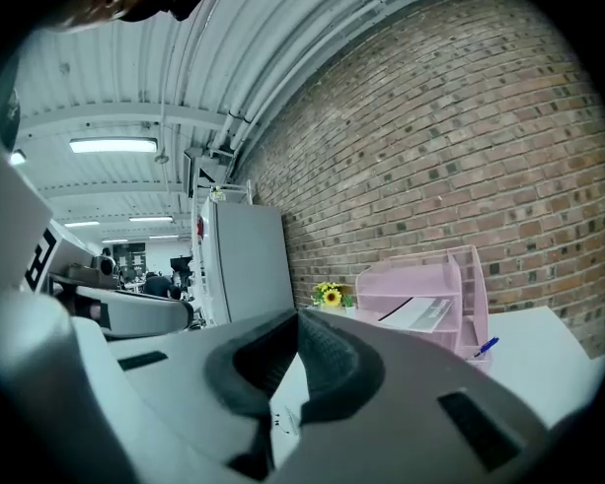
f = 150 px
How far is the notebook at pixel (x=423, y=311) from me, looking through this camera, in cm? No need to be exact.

29

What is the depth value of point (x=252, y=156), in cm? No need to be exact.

167

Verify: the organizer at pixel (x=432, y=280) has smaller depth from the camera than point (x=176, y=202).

Yes

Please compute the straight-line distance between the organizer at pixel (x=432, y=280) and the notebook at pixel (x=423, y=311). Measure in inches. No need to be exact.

3

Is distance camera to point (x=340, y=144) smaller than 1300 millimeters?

Yes

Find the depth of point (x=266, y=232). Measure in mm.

1032

